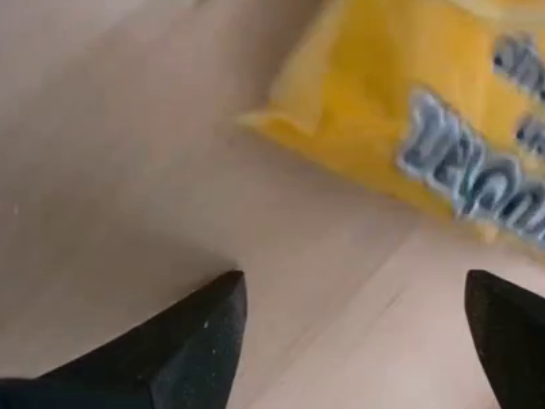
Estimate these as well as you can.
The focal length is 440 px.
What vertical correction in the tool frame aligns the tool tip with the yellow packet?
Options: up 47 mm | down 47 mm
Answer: up 47 mm
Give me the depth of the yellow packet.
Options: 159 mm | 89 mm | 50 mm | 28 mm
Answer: 89 mm
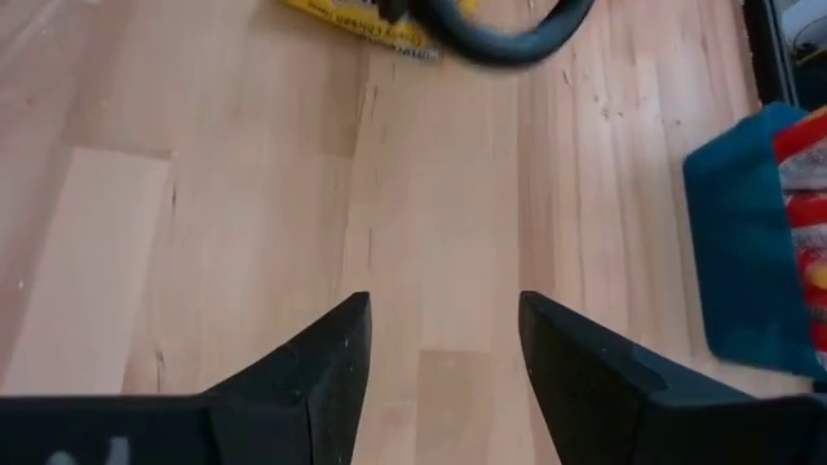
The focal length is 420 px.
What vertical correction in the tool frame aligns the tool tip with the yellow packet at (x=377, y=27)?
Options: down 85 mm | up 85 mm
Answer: up 85 mm
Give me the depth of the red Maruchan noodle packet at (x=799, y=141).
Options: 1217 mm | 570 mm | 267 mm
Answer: 267 mm
